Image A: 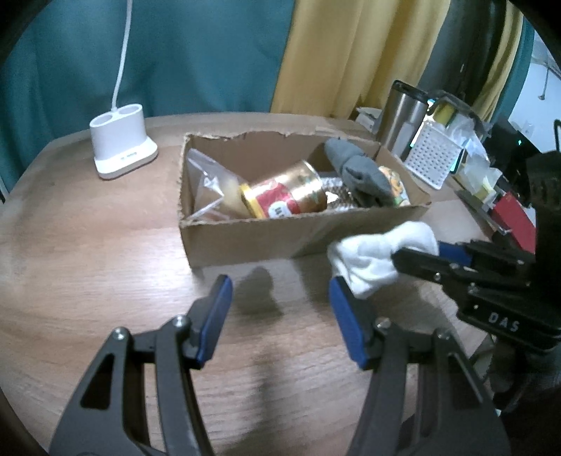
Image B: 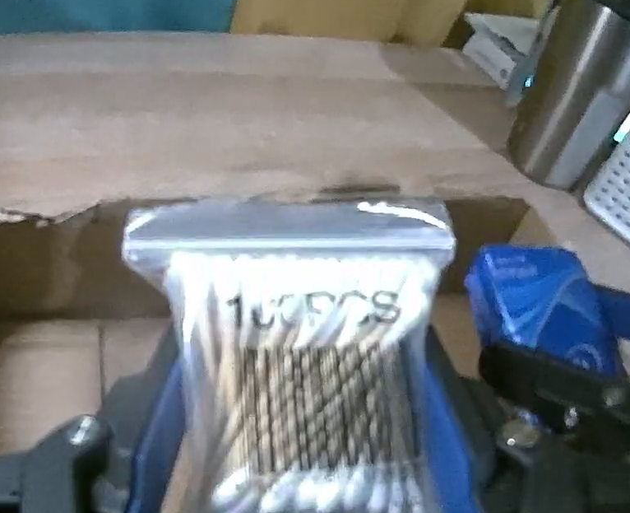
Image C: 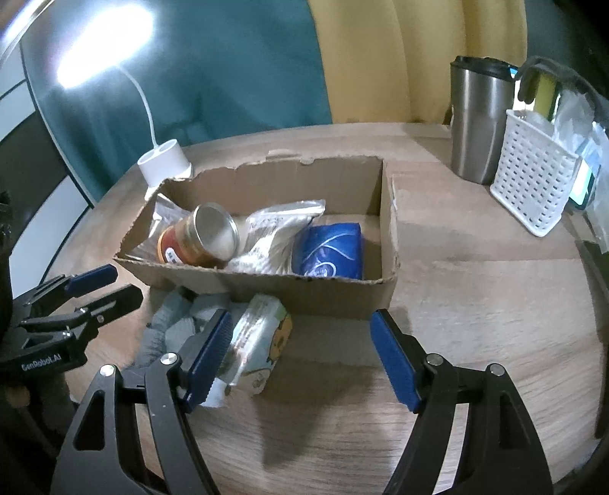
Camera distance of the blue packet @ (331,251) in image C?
18.7 centimeters from the camera.
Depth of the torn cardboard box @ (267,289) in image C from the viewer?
Around 15.0 centimeters.
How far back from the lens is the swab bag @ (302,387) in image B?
It's roughly 10.2 centimeters from the lens.
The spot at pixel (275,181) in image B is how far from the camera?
It's 29.8 centimeters away.
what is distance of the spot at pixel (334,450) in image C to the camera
Somewhere near 11.3 centimeters.
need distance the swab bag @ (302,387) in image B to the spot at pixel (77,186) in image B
It comes to 21.1 centimeters.
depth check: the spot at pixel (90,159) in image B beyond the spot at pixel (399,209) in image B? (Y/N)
Y
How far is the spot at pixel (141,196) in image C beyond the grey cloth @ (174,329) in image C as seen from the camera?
About 25.8 centimeters further away.
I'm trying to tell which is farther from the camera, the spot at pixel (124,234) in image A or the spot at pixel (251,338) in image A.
I'd go with the spot at pixel (124,234) in image A.
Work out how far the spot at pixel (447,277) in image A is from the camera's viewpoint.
Its depth is about 9.8 centimeters.
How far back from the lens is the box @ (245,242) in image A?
Maybe 15.8 centimeters.
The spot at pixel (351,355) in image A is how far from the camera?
Around 7.5 centimeters.
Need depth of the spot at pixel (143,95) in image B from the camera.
Roughly 32.3 centimeters from the viewpoint.
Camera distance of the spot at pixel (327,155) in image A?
Close to 23.5 centimeters.
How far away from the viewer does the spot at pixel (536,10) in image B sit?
Estimated at 48.0 centimeters.
